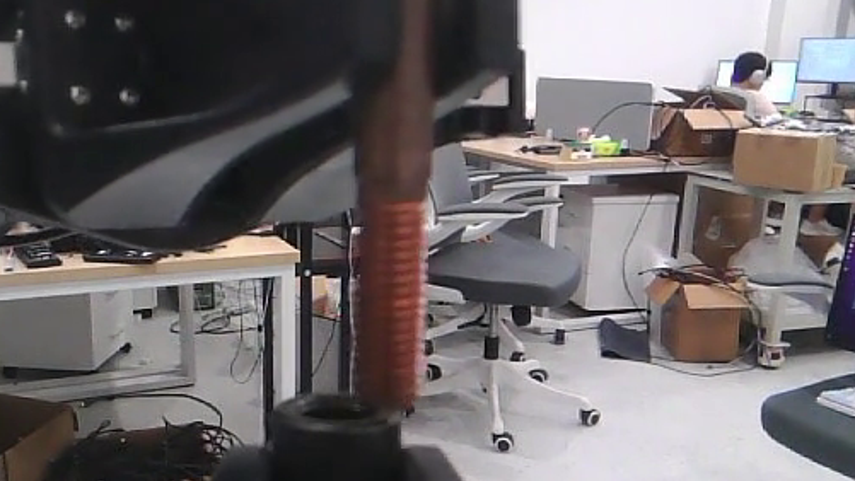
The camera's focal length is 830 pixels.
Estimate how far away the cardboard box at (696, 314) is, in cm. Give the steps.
True size ≈ 27.6 cm
Edge pixels: (694, 360), (699, 283)
Size in the image = √((699 − 694)² + (360 − 283)²) = 77 px
Distance = focal length × true size ÷ size in the image = 830 × 27.6 ÷ 77 = 297.5 cm
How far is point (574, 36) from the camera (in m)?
4.537
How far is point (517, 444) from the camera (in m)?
2.446
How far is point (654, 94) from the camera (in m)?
3.394
